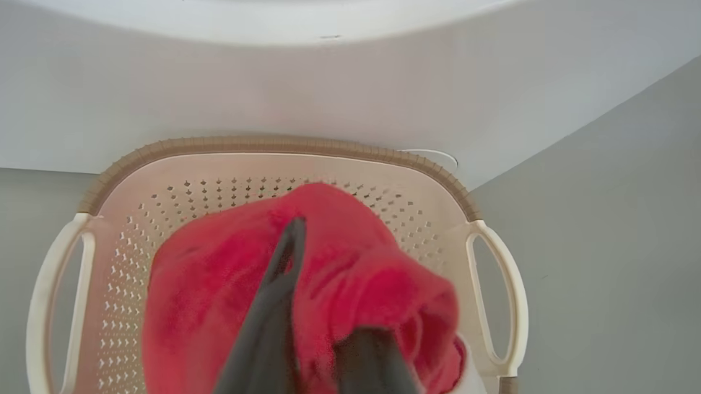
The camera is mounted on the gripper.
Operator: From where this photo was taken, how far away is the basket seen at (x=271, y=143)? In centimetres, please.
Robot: 26.1
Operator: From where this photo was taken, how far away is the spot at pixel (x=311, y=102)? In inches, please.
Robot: 9.0
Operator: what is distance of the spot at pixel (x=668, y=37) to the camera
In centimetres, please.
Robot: 19.7
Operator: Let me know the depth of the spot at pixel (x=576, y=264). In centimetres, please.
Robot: 51.7
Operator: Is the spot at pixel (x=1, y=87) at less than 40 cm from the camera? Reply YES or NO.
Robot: YES
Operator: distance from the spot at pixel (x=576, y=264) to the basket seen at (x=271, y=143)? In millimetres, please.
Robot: 468
